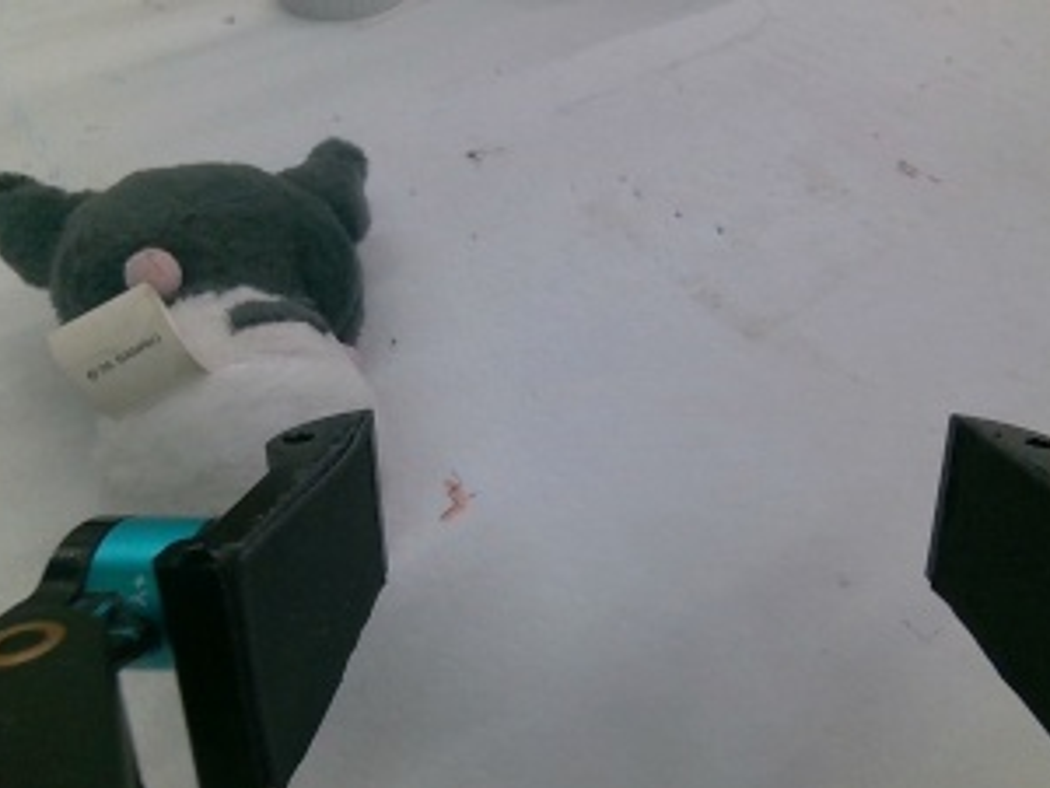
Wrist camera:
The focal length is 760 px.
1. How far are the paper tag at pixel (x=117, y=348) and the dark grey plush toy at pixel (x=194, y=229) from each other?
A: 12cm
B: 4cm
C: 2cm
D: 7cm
B
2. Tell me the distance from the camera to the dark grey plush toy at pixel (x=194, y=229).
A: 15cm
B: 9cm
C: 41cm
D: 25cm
A
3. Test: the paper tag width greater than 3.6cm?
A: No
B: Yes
A
